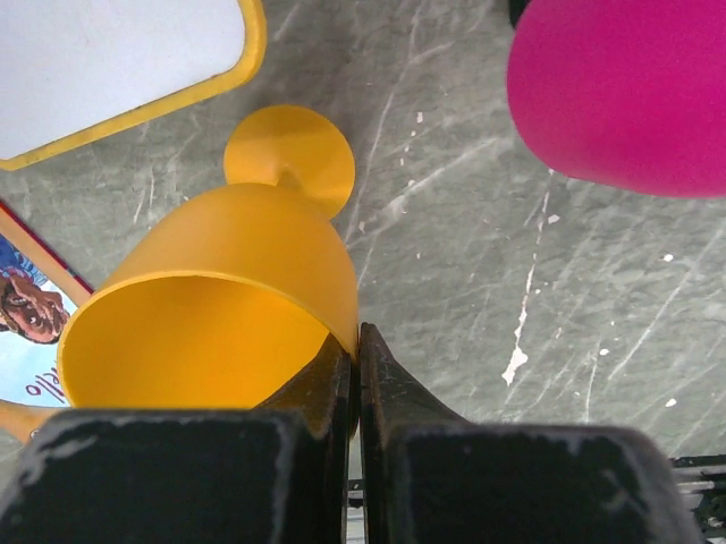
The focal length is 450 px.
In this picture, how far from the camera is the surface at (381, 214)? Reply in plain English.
From the lens, the surface at (381, 214) is about 0.315 m away.
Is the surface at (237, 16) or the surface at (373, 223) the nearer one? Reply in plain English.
The surface at (237, 16) and the surface at (373, 223) differ in depth, and the closer of them is the surface at (237, 16).
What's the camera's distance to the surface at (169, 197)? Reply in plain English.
By my estimate, the surface at (169, 197) is 0.293 m from the camera.
